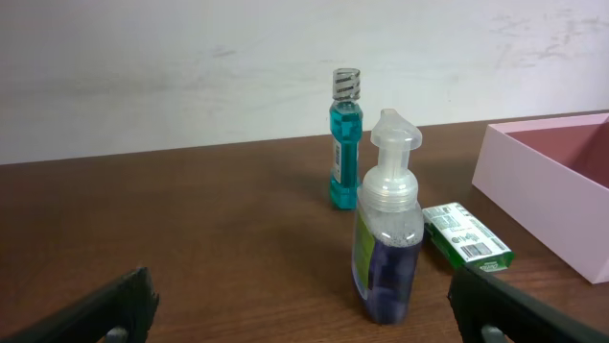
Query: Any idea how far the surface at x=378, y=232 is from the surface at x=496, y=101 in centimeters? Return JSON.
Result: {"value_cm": 59.6}
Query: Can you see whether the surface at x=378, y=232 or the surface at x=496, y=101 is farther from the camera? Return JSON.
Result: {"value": "surface at x=496, y=101"}
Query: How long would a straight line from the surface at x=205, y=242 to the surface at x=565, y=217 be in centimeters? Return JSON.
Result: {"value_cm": 39.4}
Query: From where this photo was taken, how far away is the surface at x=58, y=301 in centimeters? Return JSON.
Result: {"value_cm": 30.7}
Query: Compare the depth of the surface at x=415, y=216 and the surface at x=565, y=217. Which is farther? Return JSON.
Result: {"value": "surface at x=565, y=217"}
